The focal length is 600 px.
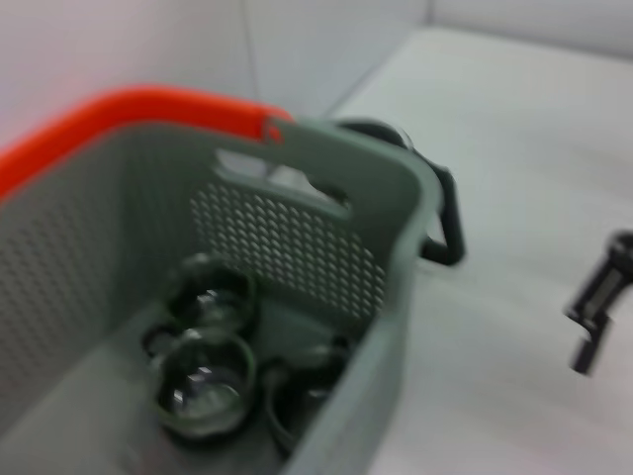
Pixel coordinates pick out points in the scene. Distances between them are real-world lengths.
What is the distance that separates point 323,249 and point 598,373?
0.222 metres

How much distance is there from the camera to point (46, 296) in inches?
16.97

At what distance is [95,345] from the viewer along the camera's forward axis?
487 mm

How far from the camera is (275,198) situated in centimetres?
42.5

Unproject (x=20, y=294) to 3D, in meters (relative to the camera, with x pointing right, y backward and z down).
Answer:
(-0.196, -0.412, 0.036)

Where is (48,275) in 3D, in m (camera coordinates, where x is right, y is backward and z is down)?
(-0.183, -0.426, 0.024)

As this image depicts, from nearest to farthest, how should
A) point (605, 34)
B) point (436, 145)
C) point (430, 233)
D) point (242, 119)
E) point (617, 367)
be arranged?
point (242, 119), point (617, 367), point (430, 233), point (436, 145), point (605, 34)

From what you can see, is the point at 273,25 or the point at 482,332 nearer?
the point at 482,332

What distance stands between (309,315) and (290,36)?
286 mm

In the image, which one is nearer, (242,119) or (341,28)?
(242,119)

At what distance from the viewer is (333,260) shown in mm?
431

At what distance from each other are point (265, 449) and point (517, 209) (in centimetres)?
32.8

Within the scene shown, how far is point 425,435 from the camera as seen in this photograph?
42.1cm

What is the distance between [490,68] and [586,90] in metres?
0.116

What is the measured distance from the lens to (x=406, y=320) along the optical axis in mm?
372

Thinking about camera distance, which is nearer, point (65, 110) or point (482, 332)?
point (65, 110)

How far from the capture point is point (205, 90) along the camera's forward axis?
1.701ft

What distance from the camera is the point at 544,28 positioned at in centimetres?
79.4

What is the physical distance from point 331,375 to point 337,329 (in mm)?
55

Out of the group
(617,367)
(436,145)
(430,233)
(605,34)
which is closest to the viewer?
(617,367)

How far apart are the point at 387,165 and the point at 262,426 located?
8.29 inches

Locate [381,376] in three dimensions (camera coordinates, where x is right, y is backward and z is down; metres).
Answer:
(0.042, -0.350, 0.078)

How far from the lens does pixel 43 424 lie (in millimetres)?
445
